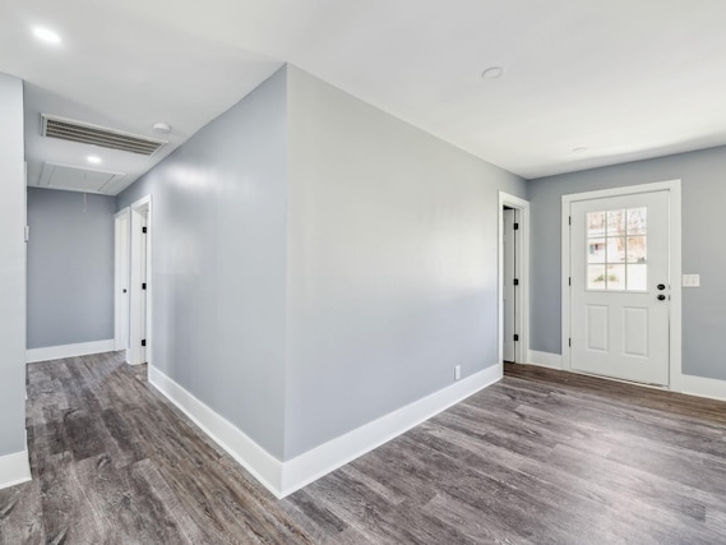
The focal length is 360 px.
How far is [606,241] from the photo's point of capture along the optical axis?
409 centimetres

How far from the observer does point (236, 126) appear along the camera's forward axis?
2.60 meters

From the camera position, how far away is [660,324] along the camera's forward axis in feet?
12.2

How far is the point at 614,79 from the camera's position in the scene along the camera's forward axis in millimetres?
2232

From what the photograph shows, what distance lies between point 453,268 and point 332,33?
2.21 metres

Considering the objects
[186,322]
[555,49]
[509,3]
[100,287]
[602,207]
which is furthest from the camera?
[100,287]

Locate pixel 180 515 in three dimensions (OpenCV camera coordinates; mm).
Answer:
(-968, 1290, 1927)

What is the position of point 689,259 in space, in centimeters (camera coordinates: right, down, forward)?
(337, -13, 356)

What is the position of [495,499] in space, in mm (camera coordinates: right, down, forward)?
(755, 1288, 1997)

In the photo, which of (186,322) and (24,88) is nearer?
(24,88)

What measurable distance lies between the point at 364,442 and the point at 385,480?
364 mm

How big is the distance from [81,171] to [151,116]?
2216mm

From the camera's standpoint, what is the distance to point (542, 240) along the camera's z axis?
4.59m

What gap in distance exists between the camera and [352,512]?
75.0 inches

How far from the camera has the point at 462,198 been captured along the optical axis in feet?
11.5

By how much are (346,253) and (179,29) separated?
4.85 ft

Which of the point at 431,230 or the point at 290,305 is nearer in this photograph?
the point at 290,305

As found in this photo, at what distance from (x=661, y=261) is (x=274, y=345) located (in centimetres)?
407

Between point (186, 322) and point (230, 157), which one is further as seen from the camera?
point (186, 322)

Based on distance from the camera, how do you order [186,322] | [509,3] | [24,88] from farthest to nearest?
[186,322]
[24,88]
[509,3]

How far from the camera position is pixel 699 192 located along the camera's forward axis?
11.5 ft

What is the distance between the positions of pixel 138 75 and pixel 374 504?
291cm

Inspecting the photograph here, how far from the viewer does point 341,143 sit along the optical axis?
2.38 meters
